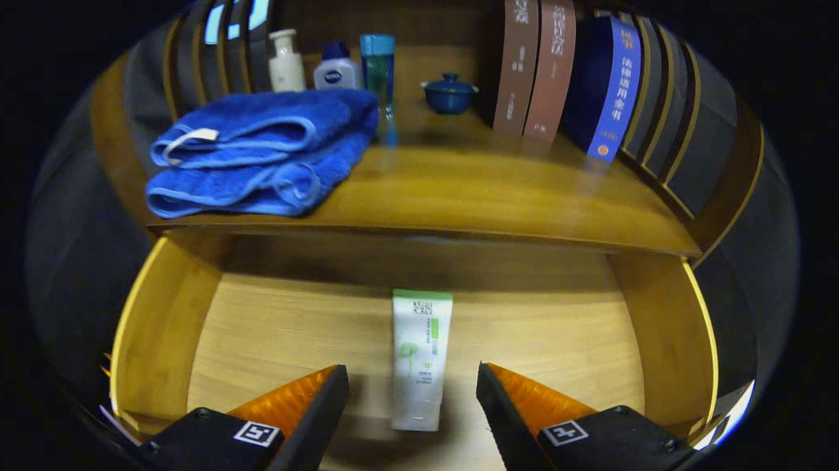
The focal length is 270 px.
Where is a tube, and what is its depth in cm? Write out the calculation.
Location: (420, 357)
Edges: (393, 359), (445, 363)
Size in pixels = sqrt((445 - 393)^2 + (363 - 359)^2) = 52 px
Real size: about 4.3 cm
Depth = focal length * real size / size in pixels = 270 * 4.3 / 52 = 22.3 cm
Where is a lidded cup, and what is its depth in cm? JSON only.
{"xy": [448, 93], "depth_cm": 25.4}
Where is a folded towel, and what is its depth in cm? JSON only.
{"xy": [262, 153], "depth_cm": 13.4}
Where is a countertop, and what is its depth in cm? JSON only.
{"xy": [475, 197], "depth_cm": 16.8}
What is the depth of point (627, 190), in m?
0.20
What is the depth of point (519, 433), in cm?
7.4
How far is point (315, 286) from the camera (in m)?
0.26
